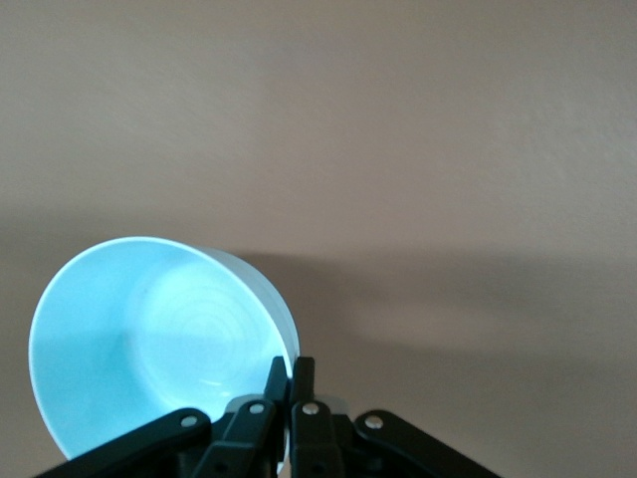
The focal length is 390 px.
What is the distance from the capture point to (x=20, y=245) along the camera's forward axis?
0.752 feet

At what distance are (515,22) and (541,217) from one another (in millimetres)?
106

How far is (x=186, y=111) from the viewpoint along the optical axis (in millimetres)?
216

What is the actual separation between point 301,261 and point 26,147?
17.3cm

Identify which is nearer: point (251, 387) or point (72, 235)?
point (251, 387)

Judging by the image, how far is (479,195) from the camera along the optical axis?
0.216 m

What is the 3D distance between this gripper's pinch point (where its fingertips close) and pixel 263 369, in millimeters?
33

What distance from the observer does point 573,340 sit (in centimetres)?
22.4

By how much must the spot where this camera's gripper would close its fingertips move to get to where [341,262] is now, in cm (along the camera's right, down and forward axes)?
(2.3, -4.7, 6.0)

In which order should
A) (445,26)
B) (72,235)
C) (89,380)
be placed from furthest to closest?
(72,235)
(445,26)
(89,380)

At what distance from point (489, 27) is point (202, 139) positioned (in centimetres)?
16.8

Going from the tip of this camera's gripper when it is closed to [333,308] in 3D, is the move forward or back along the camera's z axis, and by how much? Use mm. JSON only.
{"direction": "forward", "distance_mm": 64}

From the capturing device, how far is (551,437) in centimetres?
23.3

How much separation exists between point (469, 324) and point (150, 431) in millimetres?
180

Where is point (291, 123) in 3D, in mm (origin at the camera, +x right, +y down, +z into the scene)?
(-17, -65, 215)

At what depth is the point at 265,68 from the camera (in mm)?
211

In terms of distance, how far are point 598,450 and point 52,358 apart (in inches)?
11.87

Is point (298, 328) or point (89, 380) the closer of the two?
point (89, 380)

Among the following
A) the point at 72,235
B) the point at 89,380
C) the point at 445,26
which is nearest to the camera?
the point at 89,380

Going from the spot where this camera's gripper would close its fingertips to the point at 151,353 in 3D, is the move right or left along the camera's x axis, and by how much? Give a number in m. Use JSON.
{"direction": "left", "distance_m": 0.075}

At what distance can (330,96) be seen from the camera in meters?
0.212

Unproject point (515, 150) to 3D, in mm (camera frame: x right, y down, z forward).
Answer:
(107, -50, 212)

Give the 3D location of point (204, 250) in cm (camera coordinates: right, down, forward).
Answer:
(-4.7, 0.4, 15.4)

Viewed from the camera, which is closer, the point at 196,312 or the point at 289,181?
the point at 196,312

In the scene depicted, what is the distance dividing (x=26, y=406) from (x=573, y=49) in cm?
38.5

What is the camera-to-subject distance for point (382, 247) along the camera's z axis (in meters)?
0.222

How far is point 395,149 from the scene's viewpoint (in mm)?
214
